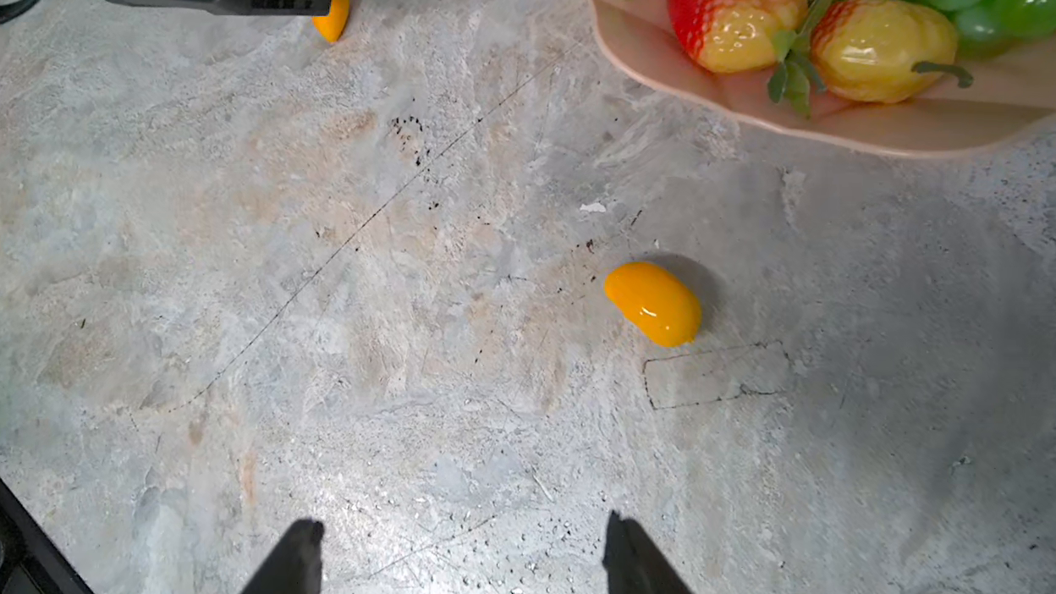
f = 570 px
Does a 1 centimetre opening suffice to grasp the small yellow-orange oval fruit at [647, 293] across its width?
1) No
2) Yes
1
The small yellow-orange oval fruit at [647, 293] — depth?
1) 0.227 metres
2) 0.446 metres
1
